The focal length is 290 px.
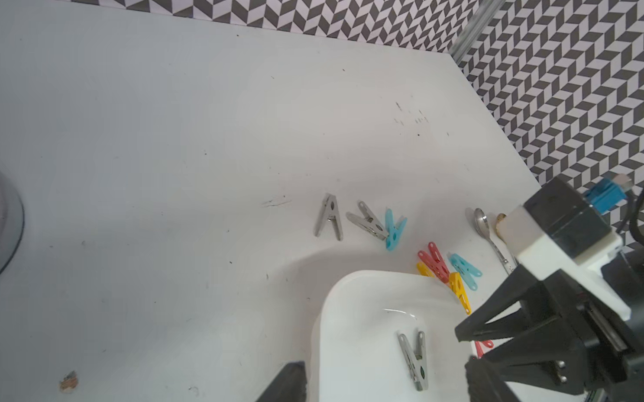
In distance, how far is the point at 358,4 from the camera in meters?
0.548

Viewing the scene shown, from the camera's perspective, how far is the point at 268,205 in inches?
13.90

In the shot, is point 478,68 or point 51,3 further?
point 478,68

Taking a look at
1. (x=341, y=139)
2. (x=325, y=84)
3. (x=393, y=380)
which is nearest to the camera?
(x=393, y=380)

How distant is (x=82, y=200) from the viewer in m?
0.297

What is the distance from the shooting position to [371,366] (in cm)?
30.1

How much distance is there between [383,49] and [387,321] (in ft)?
1.814

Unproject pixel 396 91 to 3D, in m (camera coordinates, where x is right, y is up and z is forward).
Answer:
(0.158, 0.212, 0.581)

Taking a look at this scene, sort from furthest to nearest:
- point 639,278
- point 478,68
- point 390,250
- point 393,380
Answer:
point 478,68 > point 390,250 > point 393,380 > point 639,278

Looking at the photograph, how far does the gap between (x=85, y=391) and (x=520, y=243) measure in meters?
0.308

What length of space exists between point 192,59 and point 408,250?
1.246 ft

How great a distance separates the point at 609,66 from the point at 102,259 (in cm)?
87.6

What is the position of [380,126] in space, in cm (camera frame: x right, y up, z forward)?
(10.8, 12.2, 50.3)

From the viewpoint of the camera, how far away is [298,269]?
0.327m

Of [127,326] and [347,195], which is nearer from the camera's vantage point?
[127,326]

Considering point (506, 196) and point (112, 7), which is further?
point (506, 196)

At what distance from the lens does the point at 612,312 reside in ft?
0.506

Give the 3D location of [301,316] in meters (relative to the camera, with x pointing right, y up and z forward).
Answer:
(-0.017, -0.111, 0.303)

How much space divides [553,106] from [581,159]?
5.36 inches

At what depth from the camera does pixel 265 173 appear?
0.374 meters

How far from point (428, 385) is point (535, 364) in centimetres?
15.5

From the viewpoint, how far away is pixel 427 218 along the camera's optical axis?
43.3 cm

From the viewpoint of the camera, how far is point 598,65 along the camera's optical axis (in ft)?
1.754
